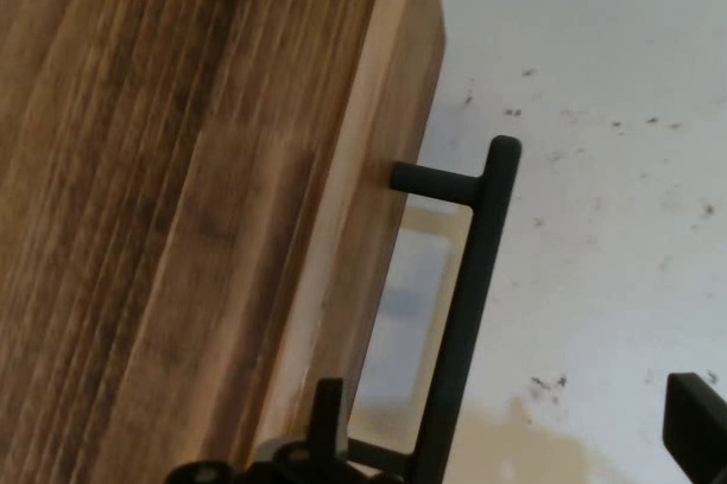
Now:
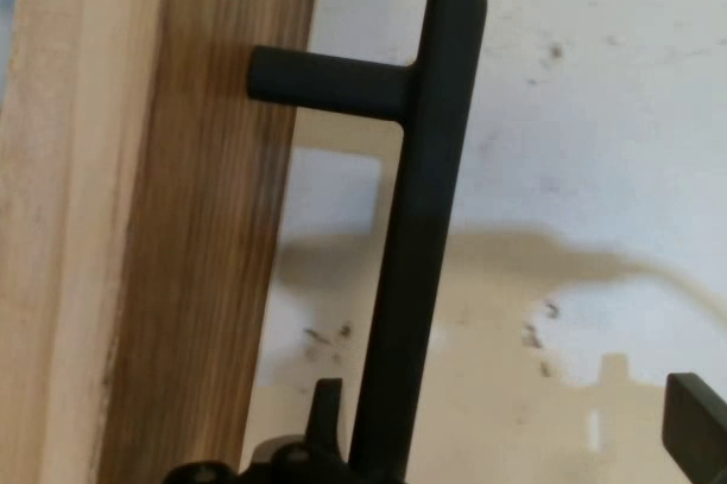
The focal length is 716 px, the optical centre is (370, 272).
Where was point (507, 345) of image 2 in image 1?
hidden
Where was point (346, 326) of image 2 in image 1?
[562, 378]
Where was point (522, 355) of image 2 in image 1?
hidden
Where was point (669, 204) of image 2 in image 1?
out of view
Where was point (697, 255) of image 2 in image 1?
out of view
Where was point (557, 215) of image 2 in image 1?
[714, 313]
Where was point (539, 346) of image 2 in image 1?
hidden
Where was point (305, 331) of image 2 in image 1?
[532, 379]
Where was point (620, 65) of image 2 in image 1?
out of view
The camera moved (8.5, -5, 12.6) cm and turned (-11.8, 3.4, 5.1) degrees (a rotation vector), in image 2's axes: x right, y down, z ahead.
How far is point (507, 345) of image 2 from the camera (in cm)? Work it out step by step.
Same point in image 1: hidden, so can't triangulate
Depth by eye ≈ 24.1 cm
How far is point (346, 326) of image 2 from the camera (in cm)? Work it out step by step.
Same point in image 1: (562, 378)
Lens distortion: small
With the camera's turn undone = (562, 378) rotated by (11.8, -3.4, -5.1) degrees = (518, 214)
Shift in x = 518 - 346 = 172 px
Pixels from centre = 518 - 370 = 148 px
Depth = (focal length * move right - pixels from centre * move ahead) / shift = (716 * 8.5 - 148 * 12.6) / 172 = (6086 - 1864.8) / 172 = 4221.2 / 172 = 24.5 cm
